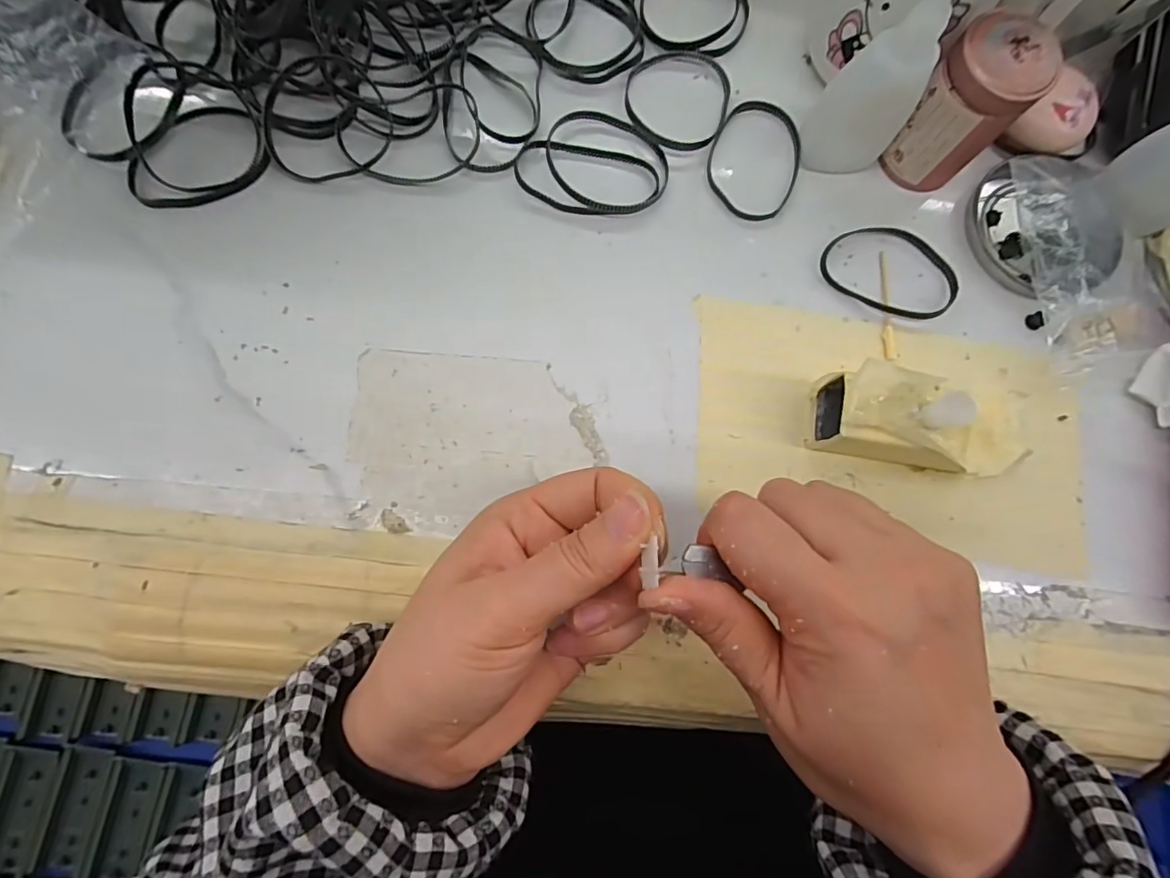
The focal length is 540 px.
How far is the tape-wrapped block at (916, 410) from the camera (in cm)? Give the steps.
Endpoints: (810, 414), (1028, 451)
Real span ~ 10.1 cm
Apparent span = sqrt((1028 - 810)**2 + (451 - 414)**2) = 221 px
Depth = focal length * real span / apparent span = 540 * 10.1 / 221 = 24.7 cm
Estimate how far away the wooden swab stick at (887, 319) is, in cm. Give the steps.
Endpoints: (879, 252), (890, 360)
Real span ~ 5.6 cm
Apparent span = sqrt((890 - 879)**2 + (360 - 252)**2) = 109 px
Depth = focal length * real span / apparent span = 540 * 5.6 / 109 = 27.7 cm
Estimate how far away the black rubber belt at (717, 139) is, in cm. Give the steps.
Endpoints: (754, 100), (755, 222)
Real span ~ 6.4 cm
Apparent span = sqrt((755 - 754)**2 + (222 - 100)**2) = 122 px
Depth = focal length * real span / apparent span = 540 * 6.4 / 122 = 28.3 cm
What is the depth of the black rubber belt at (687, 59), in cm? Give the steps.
Endpoints: (623, 101), (729, 101)
Real span ~ 5.7 cm
Apparent span = 729 - 623 = 106 px
Depth = focal length * real span / apparent span = 540 * 5.7 / 106 = 29.0 cm
